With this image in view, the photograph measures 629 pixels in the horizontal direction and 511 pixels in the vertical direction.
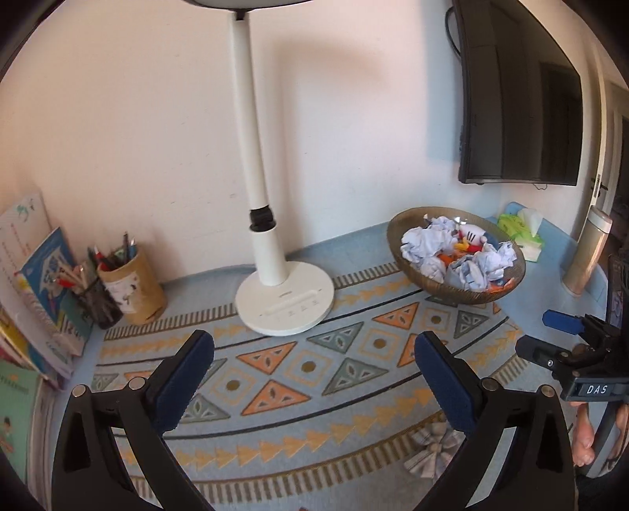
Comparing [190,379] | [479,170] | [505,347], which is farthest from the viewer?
[479,170]

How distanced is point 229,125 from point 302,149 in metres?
0.124

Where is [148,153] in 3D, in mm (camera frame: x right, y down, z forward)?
(-256, -170, 286)

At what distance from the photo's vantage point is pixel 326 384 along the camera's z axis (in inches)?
10.33

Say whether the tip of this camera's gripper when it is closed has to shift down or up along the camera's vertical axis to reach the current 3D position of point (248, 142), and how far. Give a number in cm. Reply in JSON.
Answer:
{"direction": "up", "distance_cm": 18.3}

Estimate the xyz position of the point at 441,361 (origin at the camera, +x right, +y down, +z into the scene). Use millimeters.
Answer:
(51, 39, 79)

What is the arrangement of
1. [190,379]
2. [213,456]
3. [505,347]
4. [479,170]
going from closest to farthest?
1. [190,379]
2. [213,456]
3. [505,347]
4. [479,170]

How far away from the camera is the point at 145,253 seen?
372mm

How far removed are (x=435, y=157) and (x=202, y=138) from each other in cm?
44.7

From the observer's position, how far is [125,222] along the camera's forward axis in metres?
0.330

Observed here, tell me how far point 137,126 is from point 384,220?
0.494m

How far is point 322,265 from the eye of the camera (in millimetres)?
447

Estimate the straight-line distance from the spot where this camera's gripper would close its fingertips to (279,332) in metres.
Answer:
0.201

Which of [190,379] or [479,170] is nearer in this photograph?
[190,379]

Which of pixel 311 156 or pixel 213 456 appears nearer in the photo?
pixel 213 456

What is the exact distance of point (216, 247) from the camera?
1.351ft

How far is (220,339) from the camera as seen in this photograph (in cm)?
32.6

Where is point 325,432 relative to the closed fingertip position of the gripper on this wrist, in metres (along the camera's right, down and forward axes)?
(0.015, 0.148, 0.082)

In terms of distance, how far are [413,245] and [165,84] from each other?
44.2 centimetres

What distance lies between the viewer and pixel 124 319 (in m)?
0.355

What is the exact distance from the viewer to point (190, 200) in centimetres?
35.3

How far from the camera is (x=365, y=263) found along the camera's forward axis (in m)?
0.446

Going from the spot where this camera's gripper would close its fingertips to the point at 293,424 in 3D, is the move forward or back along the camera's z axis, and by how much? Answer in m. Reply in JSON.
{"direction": "forward", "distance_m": 0.092}

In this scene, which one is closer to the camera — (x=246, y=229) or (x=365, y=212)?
(x=246, y=229)

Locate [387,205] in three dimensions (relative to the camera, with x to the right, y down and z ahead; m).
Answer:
(0.153, -0.115, 0.465)

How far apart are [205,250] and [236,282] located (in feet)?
0.270

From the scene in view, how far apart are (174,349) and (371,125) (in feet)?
1.601
